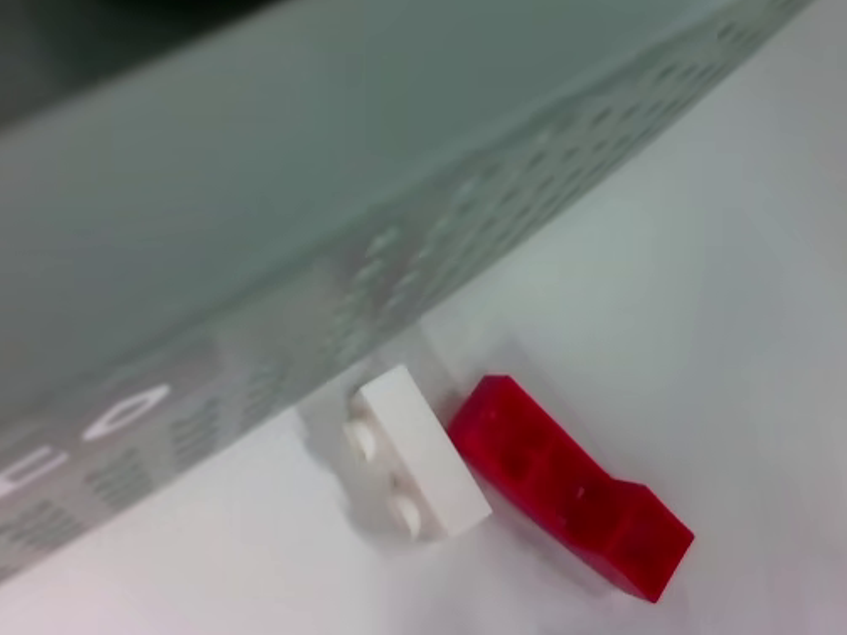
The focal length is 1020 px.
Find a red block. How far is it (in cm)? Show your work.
Location: (573, 509)
Edges: (462, 404), (672, 573)
Apparent span = sqrt((672 - 462)**2 + (573 - 404)**2) = 270 px
Actual span ~ 4.9 cm
Depth = focal length * actual span / apparent span = 1020 * 4.9 / 270 = 18.5 cm
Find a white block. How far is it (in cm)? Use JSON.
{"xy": [413, 474], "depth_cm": 18.0}
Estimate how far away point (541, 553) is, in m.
0.194
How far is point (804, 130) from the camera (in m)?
0.235
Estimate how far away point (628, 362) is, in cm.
20.9
